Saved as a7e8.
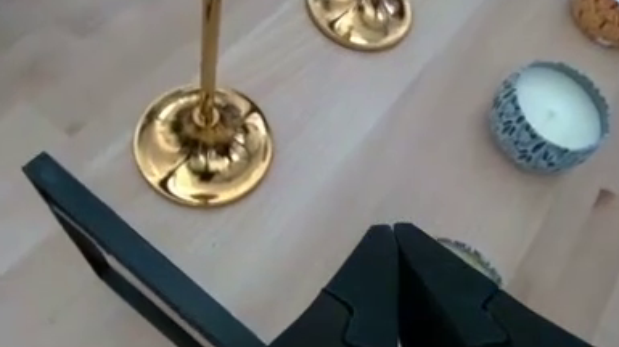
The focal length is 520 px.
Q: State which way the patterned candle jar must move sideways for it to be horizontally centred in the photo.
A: left
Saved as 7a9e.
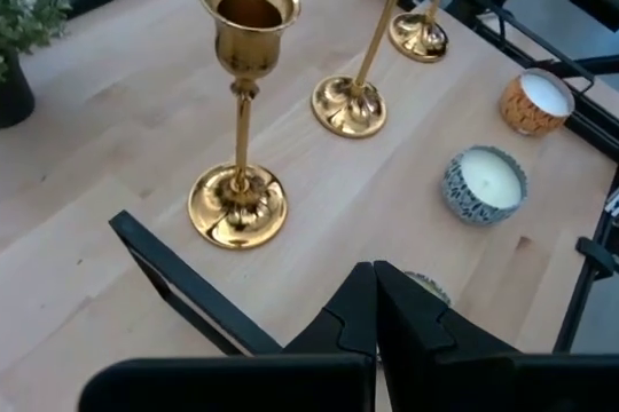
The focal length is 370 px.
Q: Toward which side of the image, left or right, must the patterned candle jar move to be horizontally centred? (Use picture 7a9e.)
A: left
